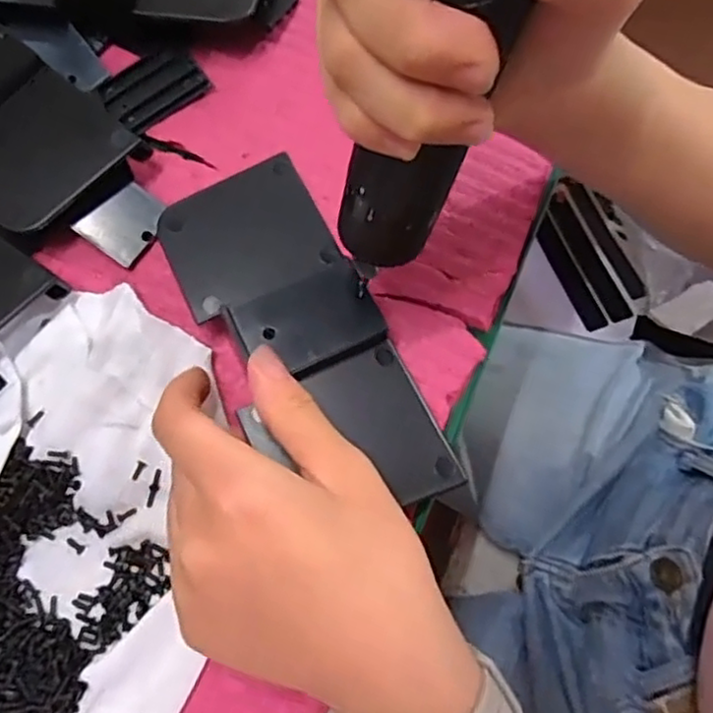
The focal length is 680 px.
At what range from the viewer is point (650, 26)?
79.9cm

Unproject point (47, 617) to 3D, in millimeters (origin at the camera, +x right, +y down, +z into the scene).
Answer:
(-119, 99, 268)

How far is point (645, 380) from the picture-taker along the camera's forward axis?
20.86 inches

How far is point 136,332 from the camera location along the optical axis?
0.299 m

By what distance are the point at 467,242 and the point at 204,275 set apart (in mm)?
125

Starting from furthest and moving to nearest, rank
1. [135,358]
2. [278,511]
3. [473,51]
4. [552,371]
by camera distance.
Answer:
1. [552,371]
2. [135,358]
3. [278,511]
4. [473,51]

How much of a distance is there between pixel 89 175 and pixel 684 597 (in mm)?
373

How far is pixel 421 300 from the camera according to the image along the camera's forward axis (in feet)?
1.028

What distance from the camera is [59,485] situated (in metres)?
0.279

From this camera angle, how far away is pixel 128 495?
0.917 ft

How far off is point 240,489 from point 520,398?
0.357 m

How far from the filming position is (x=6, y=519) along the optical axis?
0.270 metres

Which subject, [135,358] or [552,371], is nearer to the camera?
[135,358]

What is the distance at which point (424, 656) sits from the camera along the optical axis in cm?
22.4

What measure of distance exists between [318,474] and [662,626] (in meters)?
0.260

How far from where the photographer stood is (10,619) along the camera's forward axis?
10.43 inches

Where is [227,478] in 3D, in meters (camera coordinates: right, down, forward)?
(-0.041, 0.037, 0.216)

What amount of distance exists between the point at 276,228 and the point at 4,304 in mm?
121

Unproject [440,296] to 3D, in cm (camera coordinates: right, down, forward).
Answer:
(3.8, -2.9, 31.3)

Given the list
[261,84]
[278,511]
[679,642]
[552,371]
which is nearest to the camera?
[278,511]

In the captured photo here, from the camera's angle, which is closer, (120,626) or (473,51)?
(473,51)

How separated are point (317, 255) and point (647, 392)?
32.9cm

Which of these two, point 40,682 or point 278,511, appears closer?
point 278,511
